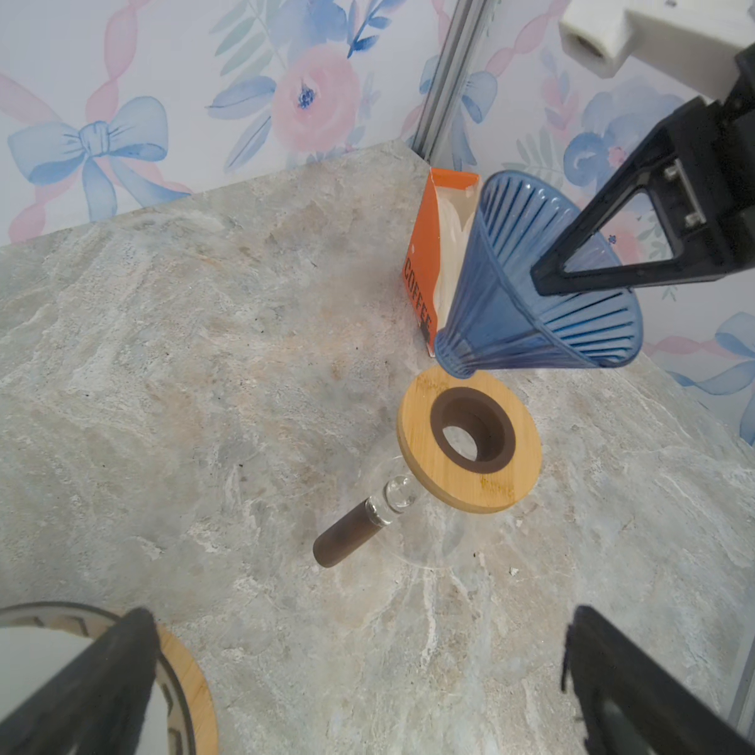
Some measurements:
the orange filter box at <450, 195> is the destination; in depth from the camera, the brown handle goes farther
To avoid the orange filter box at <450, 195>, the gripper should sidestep left.
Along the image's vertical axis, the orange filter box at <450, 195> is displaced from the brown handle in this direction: up.
